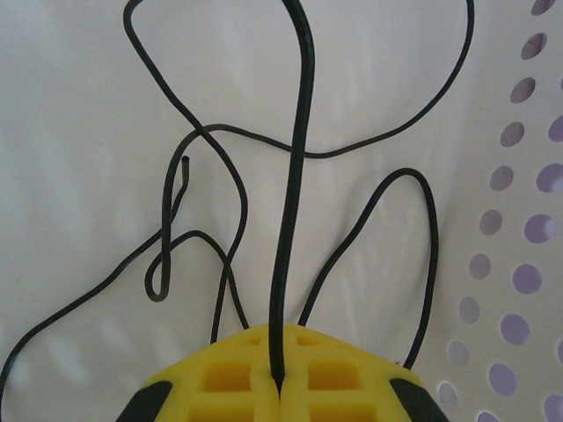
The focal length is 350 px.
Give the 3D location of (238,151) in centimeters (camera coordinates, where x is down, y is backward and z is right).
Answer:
(-1.9, -10.8, -1.2)

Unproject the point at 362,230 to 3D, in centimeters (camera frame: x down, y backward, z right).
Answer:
(0.7, -12.1, 3.0)

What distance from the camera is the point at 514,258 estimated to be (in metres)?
0.104

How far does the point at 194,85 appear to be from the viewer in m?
0.103

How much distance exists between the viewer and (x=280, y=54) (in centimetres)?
10.9

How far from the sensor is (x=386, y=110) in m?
0.120

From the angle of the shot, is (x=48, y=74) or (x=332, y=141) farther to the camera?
(x=332, y=141)

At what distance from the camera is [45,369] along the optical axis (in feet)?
0.322

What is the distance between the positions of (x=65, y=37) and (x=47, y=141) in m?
0.029

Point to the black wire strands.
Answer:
(295, 176)

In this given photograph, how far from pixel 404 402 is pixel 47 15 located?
123mm

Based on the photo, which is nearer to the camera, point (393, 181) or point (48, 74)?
point (48, 74)

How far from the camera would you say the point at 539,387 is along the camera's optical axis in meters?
0.090

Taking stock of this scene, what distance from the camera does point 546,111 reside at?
0.341 feet

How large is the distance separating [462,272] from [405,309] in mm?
24

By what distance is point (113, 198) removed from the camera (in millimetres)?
99

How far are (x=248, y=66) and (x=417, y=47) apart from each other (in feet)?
0.202

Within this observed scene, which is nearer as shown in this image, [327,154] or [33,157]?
[33,157]
